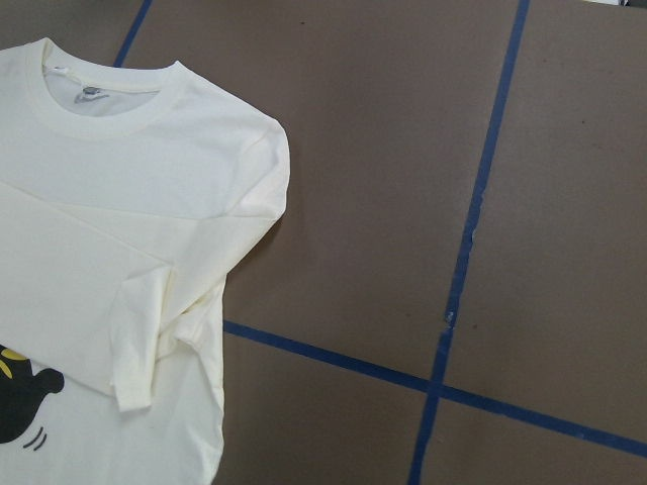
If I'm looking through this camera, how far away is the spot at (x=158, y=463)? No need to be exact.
Approx. 382 millimetres.
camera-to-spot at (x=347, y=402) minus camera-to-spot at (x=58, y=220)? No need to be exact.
Approx. -77 millimetres.
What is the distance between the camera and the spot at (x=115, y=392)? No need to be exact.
Approx. 401 millimetres.
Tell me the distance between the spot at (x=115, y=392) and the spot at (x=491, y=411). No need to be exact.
Approx. 313 millimetres.
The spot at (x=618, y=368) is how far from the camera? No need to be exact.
Approx. 366 millimetres.
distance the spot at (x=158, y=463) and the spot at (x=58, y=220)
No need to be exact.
Approx. 250 millimetres.
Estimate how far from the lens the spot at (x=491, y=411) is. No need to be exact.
Approx. 368 millimetres.
